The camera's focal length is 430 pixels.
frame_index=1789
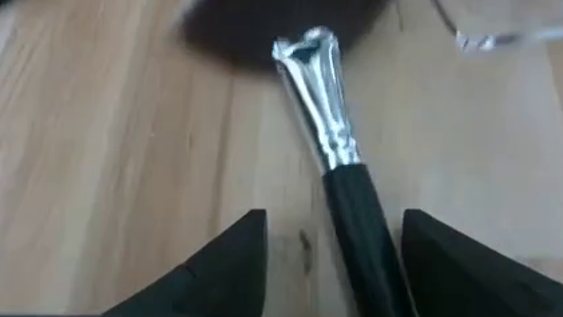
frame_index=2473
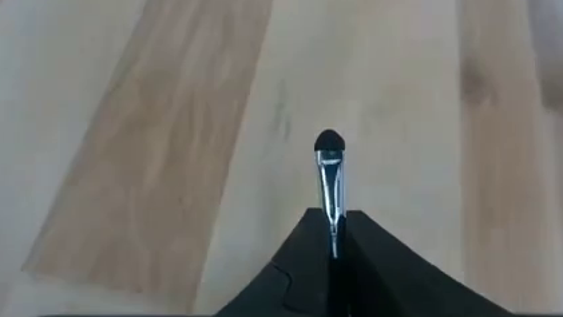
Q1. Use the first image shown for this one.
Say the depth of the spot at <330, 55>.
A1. 13.0 cm

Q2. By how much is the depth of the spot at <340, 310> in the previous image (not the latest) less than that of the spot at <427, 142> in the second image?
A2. 5.9 cm

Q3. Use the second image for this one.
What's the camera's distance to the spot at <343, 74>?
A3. 16.9 cm

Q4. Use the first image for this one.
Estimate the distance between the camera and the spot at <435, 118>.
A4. 12.7 cm

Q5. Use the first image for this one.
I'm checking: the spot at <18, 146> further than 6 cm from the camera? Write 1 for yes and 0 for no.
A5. 1

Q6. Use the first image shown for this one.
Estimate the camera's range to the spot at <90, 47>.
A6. 14.6 cm

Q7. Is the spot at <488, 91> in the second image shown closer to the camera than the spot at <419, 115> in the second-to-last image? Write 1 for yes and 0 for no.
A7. 0

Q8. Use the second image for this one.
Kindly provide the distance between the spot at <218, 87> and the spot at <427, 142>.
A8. 8.2 cm

